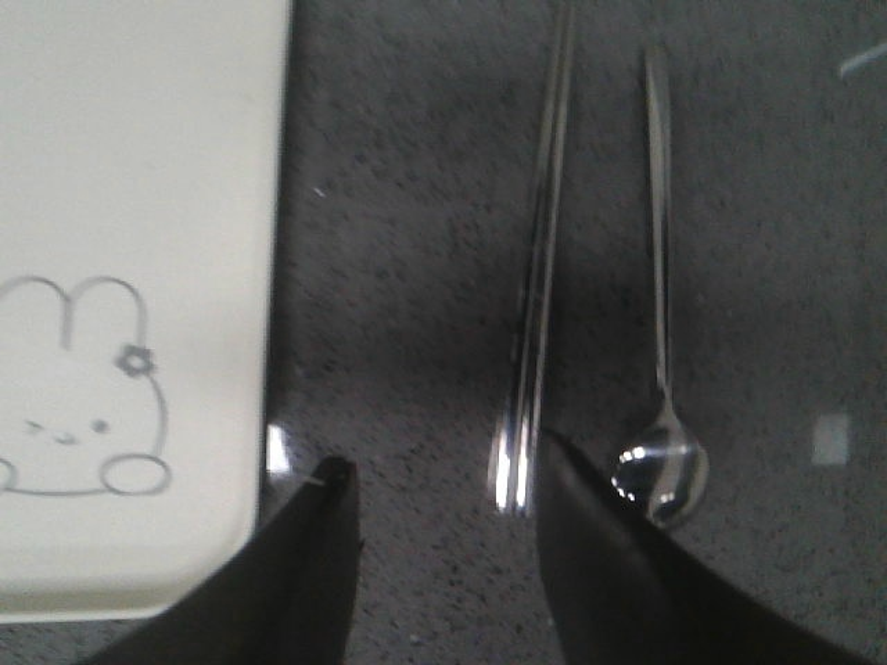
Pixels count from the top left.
Input: The gripper needs to line up with the spoon near <660, 474>; what side-to-side move does that take? In mm, please.
Output: 77 mm to the right
Input: tcp to the spoon near <660, 474> along the approach axis, how far
In mm, please.
Output: 117 mm
